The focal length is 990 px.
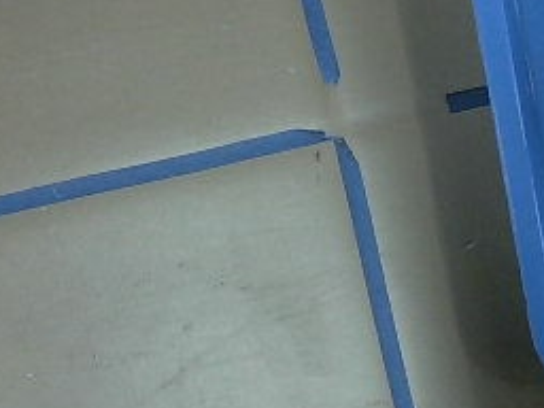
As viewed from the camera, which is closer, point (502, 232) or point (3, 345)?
point (502, 232)

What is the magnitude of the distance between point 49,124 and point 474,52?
220mm

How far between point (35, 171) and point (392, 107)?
186mm

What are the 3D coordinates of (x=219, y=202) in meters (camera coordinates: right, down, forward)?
(-0.026, -0.001, 0.519)

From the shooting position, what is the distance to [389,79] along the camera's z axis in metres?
0.50

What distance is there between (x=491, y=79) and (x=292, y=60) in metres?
0.10

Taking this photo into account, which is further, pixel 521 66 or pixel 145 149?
pixel 145 149

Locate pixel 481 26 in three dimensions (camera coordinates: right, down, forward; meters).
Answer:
(0.099, -0.085, 0.460)

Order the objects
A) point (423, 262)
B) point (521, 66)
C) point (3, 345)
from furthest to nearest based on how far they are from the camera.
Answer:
point (3, 345)
point (423, 262)
point (521, 66)

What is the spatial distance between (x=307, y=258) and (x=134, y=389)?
0.370ft

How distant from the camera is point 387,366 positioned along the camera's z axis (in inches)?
20.33

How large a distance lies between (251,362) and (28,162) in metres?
0.15

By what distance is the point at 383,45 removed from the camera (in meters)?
0.50

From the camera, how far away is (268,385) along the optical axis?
526mm

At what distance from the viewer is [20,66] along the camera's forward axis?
0.53m

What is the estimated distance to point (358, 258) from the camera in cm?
51.2

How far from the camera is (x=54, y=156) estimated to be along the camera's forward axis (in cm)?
52.9

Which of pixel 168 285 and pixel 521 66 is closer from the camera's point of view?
pixel 521 66

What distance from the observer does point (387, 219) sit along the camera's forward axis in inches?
20.00

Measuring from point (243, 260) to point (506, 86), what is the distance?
164 mm

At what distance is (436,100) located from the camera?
0.50 metres

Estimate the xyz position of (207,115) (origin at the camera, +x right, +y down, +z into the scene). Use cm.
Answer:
(-3.3, -4.5, 51.5)

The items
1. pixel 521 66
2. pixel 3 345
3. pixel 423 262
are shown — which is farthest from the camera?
pixel 3 345
